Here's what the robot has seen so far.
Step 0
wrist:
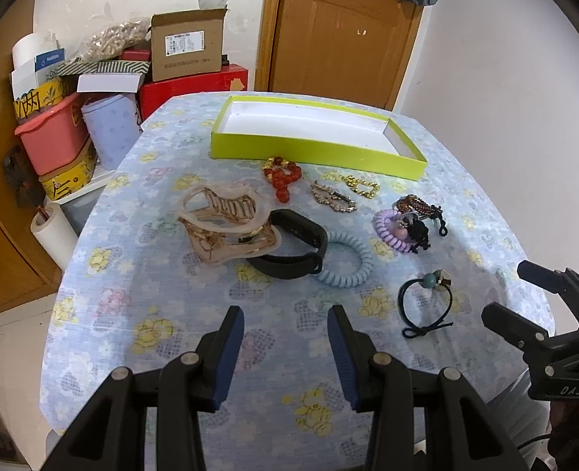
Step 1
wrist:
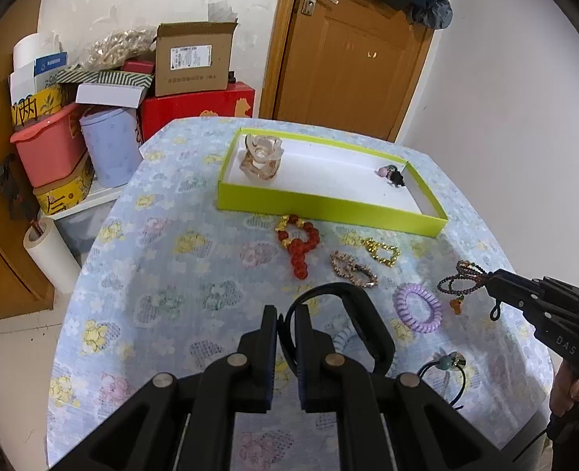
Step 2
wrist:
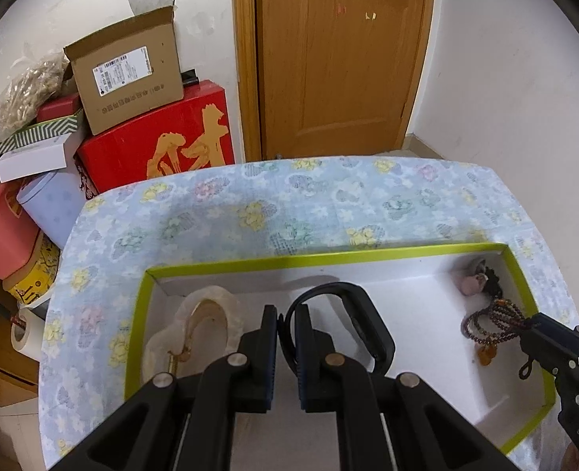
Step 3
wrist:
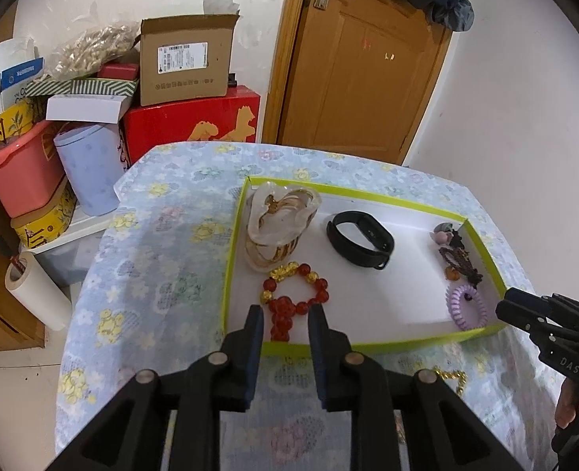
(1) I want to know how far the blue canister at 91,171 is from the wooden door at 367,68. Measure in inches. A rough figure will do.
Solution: Around 41 inches, point to point.
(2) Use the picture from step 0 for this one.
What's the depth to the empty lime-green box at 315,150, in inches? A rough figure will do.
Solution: 11 inches.
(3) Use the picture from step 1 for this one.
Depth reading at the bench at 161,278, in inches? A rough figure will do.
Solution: Roughly 7 inches.
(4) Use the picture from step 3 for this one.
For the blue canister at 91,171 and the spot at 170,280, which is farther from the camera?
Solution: The blue canister at 91,171 is further away.
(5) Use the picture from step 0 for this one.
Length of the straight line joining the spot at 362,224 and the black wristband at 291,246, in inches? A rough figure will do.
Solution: Somewhere around 3 inches.
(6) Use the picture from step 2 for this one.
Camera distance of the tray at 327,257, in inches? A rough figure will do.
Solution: Looks like 5 inches.
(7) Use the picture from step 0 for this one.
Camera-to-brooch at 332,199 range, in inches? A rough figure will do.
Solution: I'd say 10 inches.
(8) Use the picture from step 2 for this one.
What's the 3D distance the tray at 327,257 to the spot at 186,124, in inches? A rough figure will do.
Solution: That's roughly 22 inches.
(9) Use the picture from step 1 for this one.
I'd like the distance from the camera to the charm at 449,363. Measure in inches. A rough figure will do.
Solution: 6 inches.
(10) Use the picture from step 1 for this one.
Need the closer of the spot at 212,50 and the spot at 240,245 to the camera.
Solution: The spot at 240,245, I think.
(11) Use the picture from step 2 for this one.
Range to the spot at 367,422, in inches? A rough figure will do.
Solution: That's 2 inches.
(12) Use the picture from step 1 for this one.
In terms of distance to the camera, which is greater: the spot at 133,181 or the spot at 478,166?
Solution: The spot at 478,166 is more distant.
